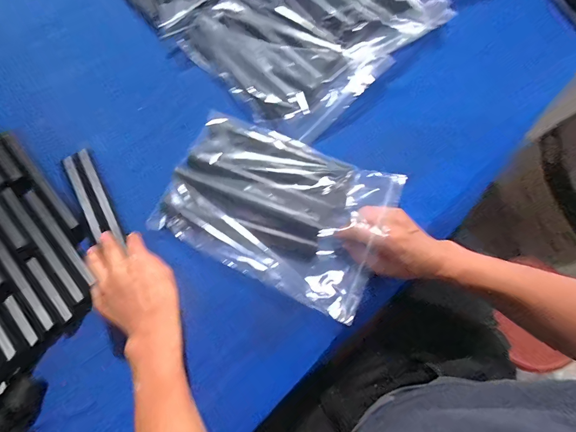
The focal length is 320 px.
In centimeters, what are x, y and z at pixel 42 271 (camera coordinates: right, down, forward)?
(-34.3, 7.8, 44.8)

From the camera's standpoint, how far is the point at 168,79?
555mm

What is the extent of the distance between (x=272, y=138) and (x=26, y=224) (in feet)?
1.24

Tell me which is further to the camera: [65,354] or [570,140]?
[570,140]

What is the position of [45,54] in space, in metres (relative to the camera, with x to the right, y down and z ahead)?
(-0.433, -0.289, 0.568)

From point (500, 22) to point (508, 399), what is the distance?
29.64 inches

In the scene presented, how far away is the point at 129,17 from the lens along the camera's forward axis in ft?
1.92

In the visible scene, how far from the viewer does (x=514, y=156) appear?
3.043 feet

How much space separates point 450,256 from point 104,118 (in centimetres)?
57.3

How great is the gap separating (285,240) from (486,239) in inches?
39.41

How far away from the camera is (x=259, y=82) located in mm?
513

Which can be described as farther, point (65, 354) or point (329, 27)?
point (329, 27)

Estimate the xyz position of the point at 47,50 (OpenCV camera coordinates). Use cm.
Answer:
(-43.1, -29.7, 57.1)

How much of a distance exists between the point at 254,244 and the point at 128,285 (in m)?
0.16

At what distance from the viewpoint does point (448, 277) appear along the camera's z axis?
1.344 ft

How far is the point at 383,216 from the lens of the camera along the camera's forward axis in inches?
16.21

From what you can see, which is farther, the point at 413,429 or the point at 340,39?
the point at 340,39

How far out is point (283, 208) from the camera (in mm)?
460

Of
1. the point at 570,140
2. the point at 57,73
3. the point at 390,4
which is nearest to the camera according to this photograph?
the point at 390,4

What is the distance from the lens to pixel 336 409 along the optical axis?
491 millimetres

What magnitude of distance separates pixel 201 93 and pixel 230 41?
10.0 cm

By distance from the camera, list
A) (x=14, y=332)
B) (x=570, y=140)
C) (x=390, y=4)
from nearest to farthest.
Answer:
(x=14, y=332) → (x=390, y=4) → (x=570, y=140)

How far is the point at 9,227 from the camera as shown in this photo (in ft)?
1.50
